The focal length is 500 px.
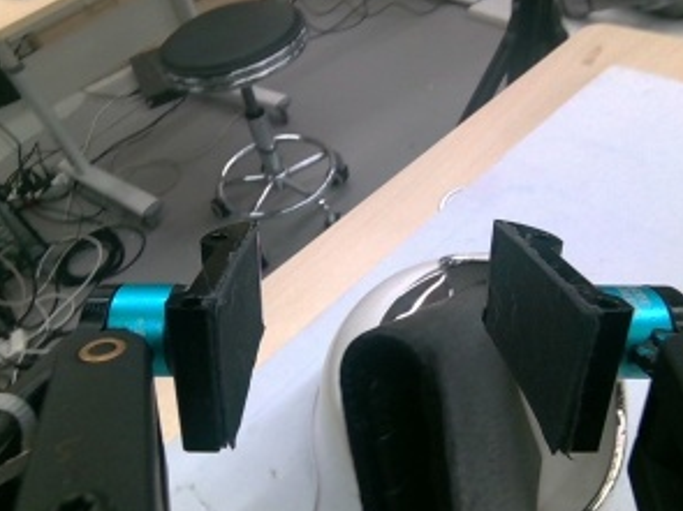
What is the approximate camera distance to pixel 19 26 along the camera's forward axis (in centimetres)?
113.1

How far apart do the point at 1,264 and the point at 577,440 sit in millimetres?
1595

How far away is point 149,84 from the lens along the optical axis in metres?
1.980

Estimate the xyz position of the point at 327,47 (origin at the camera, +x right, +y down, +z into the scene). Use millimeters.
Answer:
(-56, -839, 2020)

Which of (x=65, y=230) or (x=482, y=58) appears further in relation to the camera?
(x=482, y=58)

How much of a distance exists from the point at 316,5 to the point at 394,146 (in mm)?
1169

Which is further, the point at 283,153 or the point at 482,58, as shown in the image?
the point at 482,58

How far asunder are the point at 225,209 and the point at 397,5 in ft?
4.371

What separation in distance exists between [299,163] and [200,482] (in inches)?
46.70

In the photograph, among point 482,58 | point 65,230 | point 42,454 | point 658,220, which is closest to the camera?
point 42,454

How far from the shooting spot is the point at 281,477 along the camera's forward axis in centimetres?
28.8

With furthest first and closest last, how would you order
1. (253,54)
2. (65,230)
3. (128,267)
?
1. (65,230)
2. (128,267)
3. (253,54)

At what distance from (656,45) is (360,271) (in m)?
0.429

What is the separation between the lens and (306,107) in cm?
175.0

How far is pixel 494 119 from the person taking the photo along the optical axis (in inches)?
20.14

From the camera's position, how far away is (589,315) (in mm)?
76

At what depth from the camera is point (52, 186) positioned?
1670mm

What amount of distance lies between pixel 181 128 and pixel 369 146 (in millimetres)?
731

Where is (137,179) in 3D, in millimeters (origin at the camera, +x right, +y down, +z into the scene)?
(-678, -254, 1656)

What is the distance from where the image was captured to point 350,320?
22.6 cm

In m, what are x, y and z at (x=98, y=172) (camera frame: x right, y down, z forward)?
(-0.782, -0.268, 1.596)

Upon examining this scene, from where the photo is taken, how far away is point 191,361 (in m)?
0.081

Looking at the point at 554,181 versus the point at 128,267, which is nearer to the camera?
the point at 554,181
